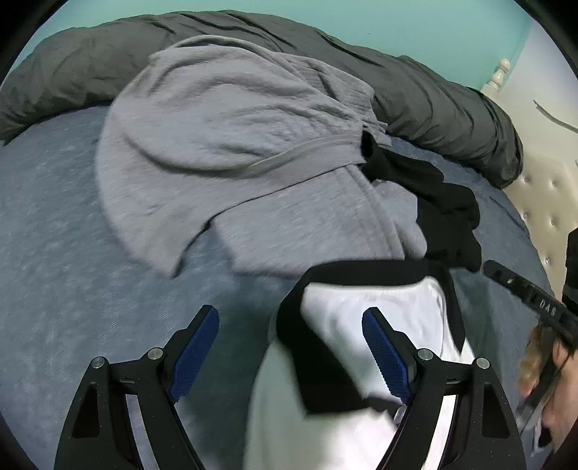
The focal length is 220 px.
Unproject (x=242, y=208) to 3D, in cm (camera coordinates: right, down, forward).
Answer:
(-4.5, -3.9, 21.4)

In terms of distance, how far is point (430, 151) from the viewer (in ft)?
1.635

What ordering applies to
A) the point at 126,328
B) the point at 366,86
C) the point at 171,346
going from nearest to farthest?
the point at 171,346
the point at 126,328
the point at 366,86

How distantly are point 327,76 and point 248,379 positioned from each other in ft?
1.564

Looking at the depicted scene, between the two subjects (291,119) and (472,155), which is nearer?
(291,119)

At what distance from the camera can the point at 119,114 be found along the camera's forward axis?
198 millimetres

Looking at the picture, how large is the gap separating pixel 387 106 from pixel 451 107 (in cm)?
25.8

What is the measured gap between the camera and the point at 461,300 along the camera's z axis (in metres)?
0.253

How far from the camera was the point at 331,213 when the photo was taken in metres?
0.230

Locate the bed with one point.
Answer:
(54, 253)

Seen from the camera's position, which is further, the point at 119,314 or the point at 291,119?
the point at 291,119

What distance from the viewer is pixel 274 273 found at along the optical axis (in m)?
0.199

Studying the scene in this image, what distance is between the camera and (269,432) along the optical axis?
12.2cm

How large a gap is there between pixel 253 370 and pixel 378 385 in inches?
4.10

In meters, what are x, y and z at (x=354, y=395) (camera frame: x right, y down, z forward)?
(0.051, 0.114, 0.145)

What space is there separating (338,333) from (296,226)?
10.6cm

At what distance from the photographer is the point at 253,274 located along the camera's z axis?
19.6cm

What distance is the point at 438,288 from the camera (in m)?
0.222
